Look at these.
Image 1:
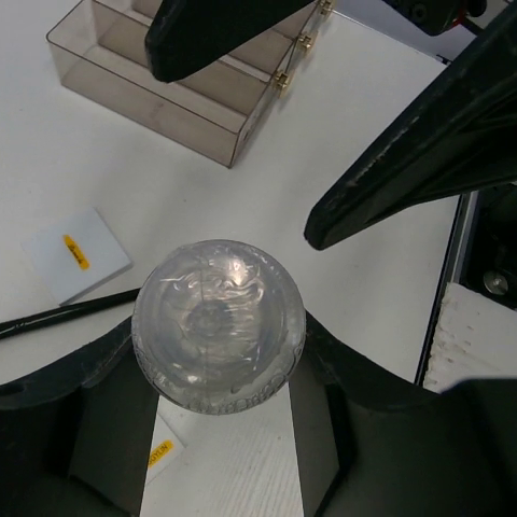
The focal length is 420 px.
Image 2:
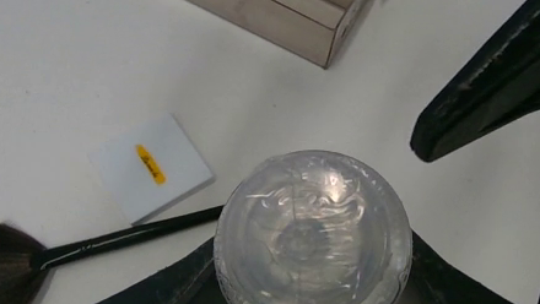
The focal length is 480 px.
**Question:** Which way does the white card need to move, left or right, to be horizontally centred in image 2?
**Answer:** right

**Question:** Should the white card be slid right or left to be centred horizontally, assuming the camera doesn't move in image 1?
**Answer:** right

